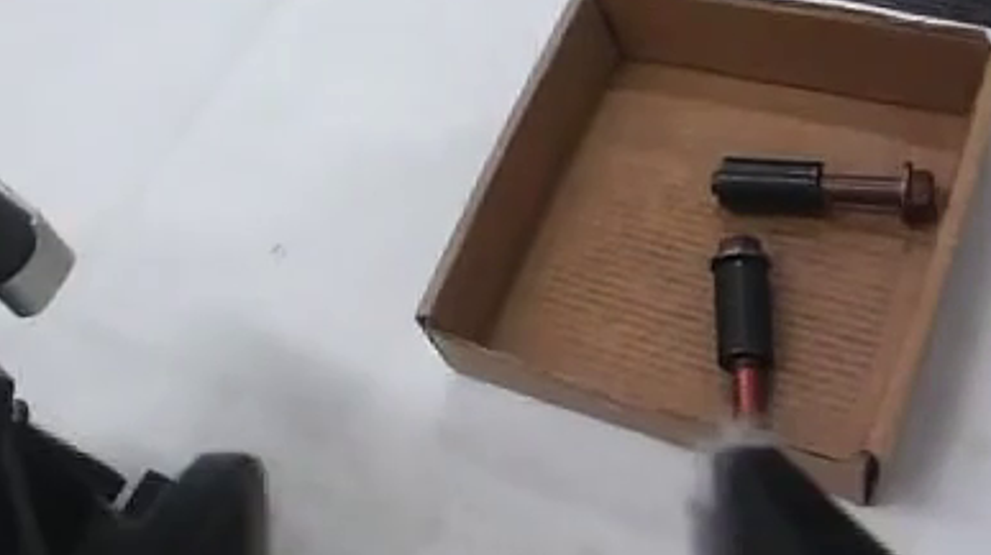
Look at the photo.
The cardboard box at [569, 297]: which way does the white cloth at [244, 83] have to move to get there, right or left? right
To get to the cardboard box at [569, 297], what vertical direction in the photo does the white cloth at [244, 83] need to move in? down
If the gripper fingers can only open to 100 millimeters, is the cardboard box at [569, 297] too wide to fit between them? yes
